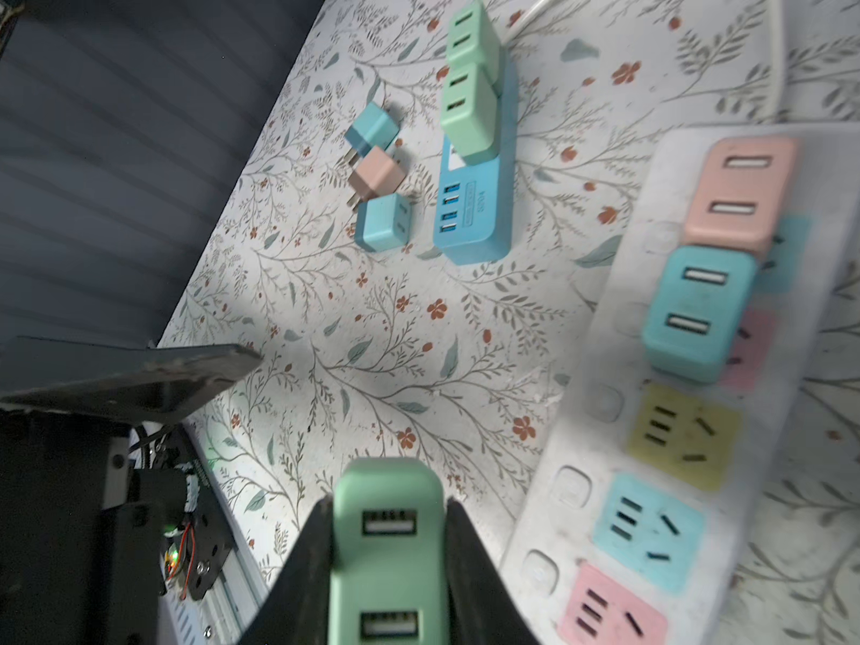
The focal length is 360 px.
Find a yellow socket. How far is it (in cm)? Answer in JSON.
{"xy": [682, 430], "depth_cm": 15.9}
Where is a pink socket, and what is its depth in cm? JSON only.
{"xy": [615, 609], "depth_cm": 15.6}
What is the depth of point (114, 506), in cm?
14.2
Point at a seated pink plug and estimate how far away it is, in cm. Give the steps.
Pixel: (737, 190)
Edge pixels: (723, 247), (758, 136)
Size in the image = √((758 − 723)² + (247 − 136)²) = 116 px
Physical size ≈ 4.1 cm
Distance from the camera = focal length × physical size / size in the image = 360 × 4.1 / 116 = 12.7 cm
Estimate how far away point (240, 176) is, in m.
0.586
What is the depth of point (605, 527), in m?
0.166
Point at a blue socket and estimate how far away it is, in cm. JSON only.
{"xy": [648, 531], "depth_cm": 15.7}
